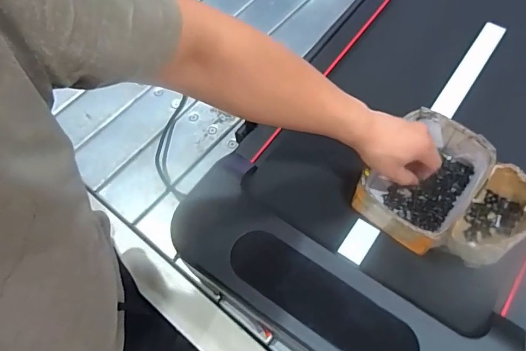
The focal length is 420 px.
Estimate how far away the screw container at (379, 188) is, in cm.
62.6
